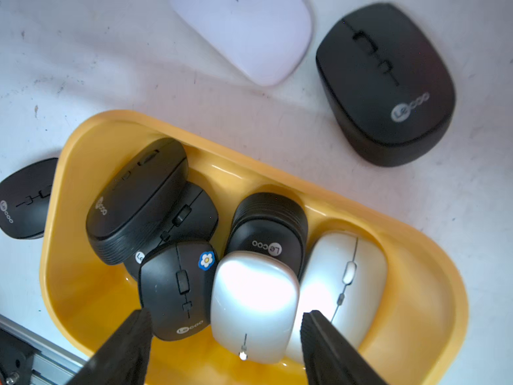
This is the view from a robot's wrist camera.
Which of these is nearer to the robot's fingertips: the yellow storage box at 79,273 or the pale lilac mouse at 250,38?
yellow storage box
How much further along its pointing direction must the tool tip go to reach the level of the silver mouse at 253,301 (millimeters)? Roughly is fine. Leave out the unit.
42
In the photo, does the silver mouse at 253,301 appear to the left of the hand?
no
